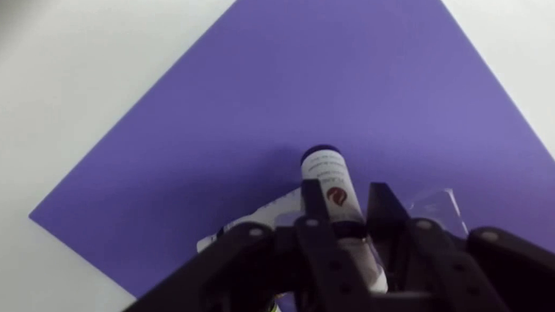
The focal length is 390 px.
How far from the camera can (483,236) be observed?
0.393ft

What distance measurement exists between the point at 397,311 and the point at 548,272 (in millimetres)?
45

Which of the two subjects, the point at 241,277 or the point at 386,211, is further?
the point at 386,211

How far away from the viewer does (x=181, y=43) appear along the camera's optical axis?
0.704ft

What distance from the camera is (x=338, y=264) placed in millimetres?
98

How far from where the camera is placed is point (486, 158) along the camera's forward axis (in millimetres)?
250

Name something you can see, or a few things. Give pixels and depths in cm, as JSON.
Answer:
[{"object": "small bottle", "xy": [336, 183], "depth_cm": 17.4}]

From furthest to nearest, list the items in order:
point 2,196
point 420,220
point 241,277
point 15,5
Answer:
point 2,196 > point 15,5 > point 420,220 > point 241,277

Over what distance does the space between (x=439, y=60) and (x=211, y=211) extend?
16.4 centimetres

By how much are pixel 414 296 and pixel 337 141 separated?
0.148m

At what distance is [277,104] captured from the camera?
0.749ft

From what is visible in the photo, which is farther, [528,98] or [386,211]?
[528,98]

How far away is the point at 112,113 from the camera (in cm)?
22.2

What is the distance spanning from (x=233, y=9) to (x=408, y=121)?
0.398 feet

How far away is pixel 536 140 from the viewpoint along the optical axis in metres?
0.250

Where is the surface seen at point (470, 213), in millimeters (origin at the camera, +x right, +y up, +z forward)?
(129, -39, 262)

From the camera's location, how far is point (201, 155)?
233mm

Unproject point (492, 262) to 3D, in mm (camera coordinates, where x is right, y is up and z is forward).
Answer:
(63, -31, 114)
